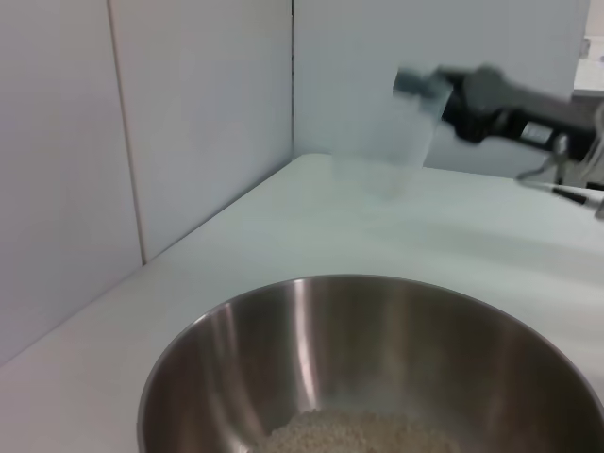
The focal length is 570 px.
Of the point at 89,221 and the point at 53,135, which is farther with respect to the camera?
the point at 89,221

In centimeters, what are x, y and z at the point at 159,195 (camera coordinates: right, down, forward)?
(-13.8, -3.3, 58.0)

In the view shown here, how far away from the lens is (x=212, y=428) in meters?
0.338

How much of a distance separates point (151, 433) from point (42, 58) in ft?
0.948

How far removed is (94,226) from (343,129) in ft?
1.532

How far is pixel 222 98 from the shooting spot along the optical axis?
66.6 cm

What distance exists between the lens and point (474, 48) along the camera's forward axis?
0.771 metres

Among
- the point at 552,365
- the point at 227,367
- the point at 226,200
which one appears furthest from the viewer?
the point at 226,200

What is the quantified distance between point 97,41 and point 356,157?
0.484 m

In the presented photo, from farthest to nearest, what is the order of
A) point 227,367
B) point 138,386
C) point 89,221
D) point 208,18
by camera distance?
point 208,18, point 89,221, point 138,386, point 227,367

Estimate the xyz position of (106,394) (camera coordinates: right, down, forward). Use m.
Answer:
(-0.134, 0.118, 0.411)

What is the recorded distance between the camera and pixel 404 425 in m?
0.372

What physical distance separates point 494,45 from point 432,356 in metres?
0.533

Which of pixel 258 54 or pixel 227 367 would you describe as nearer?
pixel 227 367

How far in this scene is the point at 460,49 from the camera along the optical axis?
777 mm

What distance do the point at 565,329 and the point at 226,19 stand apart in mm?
468

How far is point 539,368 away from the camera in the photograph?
0.320 m

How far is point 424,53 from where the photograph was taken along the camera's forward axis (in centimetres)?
79.1

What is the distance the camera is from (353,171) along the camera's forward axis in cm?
82.2

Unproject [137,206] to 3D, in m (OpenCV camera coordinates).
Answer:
(-0.151, -0.022, 0.550)

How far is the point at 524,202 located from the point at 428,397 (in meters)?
0.419

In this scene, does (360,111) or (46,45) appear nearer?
(46,45)

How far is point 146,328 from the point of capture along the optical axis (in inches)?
18.96
